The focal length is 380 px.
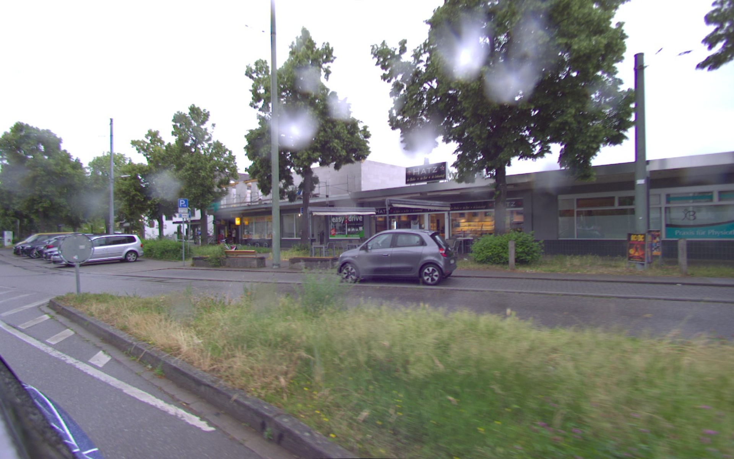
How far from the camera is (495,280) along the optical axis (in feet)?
35.6

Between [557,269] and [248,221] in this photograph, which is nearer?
[557,269]

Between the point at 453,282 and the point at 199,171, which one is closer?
the point at 453,282

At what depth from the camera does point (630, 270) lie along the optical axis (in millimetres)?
11741

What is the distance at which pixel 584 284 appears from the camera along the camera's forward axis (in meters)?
9.86

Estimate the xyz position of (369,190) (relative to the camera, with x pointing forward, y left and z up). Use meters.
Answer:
(27.29, -0.62, 2.61)

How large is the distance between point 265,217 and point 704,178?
30.2m

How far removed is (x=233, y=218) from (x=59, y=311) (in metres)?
31.1

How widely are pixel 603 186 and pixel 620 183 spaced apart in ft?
2.07

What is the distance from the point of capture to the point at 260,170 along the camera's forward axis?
74.1ft

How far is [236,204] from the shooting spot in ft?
124

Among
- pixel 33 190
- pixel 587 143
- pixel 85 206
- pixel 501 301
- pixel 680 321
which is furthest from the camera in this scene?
pixel 85 206

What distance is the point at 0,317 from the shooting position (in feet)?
23.7

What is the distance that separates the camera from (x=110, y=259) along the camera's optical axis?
856 inches

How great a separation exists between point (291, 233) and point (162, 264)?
44.1ft

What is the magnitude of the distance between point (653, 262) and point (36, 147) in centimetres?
5191

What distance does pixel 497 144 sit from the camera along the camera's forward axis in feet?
45.2

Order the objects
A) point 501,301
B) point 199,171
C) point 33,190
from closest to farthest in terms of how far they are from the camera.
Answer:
point 501,301, point 199,171, point 33,190

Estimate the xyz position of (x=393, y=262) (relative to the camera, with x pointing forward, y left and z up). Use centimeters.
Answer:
(1080, -92, -95)

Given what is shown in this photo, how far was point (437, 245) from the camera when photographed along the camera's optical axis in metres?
10.4

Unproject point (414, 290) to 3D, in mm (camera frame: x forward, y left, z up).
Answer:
(10068, -1413, -1592)

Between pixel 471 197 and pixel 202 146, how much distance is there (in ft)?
73.6

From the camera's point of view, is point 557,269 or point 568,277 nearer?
point 568,277
